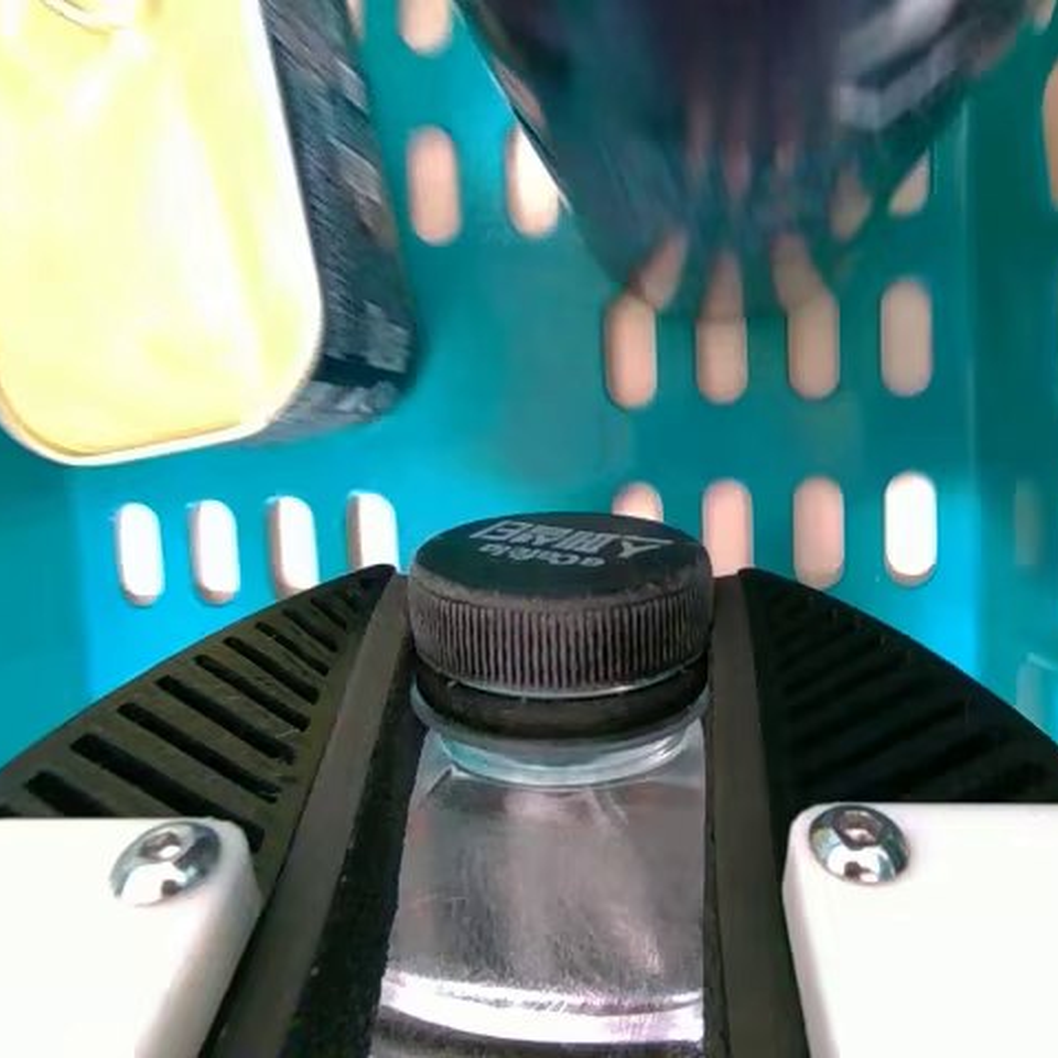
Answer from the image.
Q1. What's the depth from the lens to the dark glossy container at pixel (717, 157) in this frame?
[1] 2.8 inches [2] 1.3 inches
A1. 1

